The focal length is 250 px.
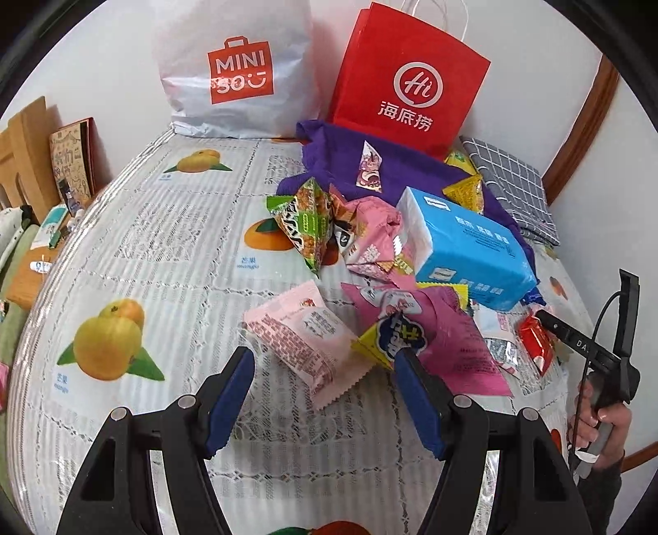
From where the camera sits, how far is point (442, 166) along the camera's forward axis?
39.3cm

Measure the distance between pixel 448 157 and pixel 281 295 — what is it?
17.71 inches

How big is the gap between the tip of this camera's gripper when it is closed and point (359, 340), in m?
0.023

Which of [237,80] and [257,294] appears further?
[237,80]

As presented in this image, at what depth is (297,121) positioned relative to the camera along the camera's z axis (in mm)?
331

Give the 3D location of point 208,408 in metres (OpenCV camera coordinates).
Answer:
(-0.038, 0.039, 0.068)

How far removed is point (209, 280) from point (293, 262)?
0.067 metres

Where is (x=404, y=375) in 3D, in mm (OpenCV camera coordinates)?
(33, 37, 98)

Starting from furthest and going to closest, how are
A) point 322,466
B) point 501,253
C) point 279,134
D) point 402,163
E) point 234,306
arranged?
point 402,163
point 279,134
point 501,253
point 234,306
point 322,466

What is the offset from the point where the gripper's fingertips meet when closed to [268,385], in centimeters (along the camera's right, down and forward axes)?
(-3.3, 2.4, 0.8)

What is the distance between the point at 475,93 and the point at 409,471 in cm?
52.6

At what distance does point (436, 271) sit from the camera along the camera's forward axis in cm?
18.6

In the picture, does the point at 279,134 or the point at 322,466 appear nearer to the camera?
the point at 322,466

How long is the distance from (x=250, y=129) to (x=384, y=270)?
316 millimetres

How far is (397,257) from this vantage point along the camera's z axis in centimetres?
18.2

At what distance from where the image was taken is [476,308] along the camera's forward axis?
0.207m

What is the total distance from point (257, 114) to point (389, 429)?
1.313 ft

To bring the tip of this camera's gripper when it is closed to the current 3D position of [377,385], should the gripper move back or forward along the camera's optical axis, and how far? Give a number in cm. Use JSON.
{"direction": "forward", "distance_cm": 2.2}

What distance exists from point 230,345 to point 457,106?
0.482 m

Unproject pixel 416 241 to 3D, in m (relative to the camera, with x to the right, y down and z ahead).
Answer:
(0.074, -0.036, 0.194)

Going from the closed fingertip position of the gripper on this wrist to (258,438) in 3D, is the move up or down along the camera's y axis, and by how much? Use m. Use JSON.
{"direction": "down", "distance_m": 0.049}

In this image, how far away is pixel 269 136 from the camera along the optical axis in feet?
1.133

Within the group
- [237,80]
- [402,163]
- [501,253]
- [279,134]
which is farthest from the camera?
[402,163]

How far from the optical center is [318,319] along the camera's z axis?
154mm

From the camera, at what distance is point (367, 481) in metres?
0.114

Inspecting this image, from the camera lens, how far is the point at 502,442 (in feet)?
0.185

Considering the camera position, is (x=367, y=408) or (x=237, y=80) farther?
(x=237, y=80)
